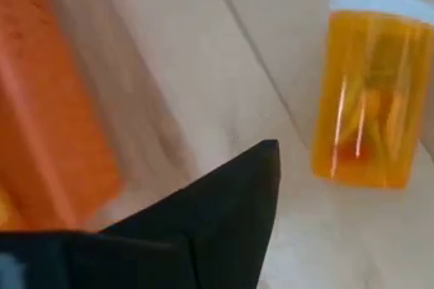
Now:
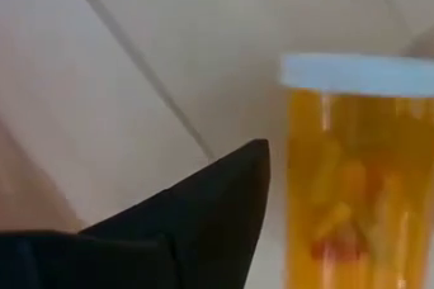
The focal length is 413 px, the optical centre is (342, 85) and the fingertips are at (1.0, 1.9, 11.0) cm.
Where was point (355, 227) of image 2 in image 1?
[367, 131]
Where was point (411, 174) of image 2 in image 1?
[410, 96]
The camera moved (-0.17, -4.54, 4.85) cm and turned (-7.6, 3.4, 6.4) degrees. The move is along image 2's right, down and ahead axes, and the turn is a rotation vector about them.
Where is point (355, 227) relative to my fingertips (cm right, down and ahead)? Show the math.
In image 1: (367, 131)
Lens distortion: small
Corrected for the turn = (367, 131) rotated by (7.6, -3.4, -6.4) degrees = (344, 74)
Parallax in y = 74 - 227 = -153 px
Pixels from centre = 74 - 85 = -11 px
Depth = (focal length * move down - pixels from centre * move ahead) / parallax = (413 * (-4.54) - (-11) * 4.85) / (-153) = (-1875.02 - (-53.35)) / (-153) = -1821.67 / (-153) = 11.9 cm
Right of the camera = (x - centre x) * depth / focal length = (355 - 342) * 11.9 / 413 = 0.4 cm
Down from the camera = (y - centre y) * depth / focal length = (227 - 85) * 11.9 / 413 = 4.1 cm
Offset = (right, down, depth) - fingertips = (0.4, 4.1, 11.9) - (1.0, 1.9, 11.0) = (-0.6, 2.2, 0.9) cm
Is that point where the fingertips would close? no
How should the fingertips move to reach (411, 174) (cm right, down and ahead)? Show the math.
In image 1: (410, 96)
Lens distortion: small
Corrected for the turn = (410, 96) rotated by (7.6, -3.4, -6.4) degrees = (383, 35)
Parallax in y = 35 - 174 = -139 px
Pixels from centre = 35 - 85 = -50 px
Depth = (focal length * move down - pixels from centre * move ahead) / parallax = (413 * (-4.54) - (-50) * 4.85) / (-139) = (-1875.02 - (-242.5)) / (-139) = -1632.52 / (-139) = 11.7 cm
Right of the camera = (x - centre x) * depth / focal length = (411 - 342) * 11.7 / 413 = 2.0 cm
Down from the camera = (y - centre y) * depth / focal length = (174 - 85) * 11.7 / 413 = 2.5 cm
Offset = (right, down, depth) - fingertips = (2.0, 2.5, 11.7) - (1.0, 1.9, 11.0) = (1.0, 0.6, 0.7) cm
Is that point where the fingertips would close? maybe
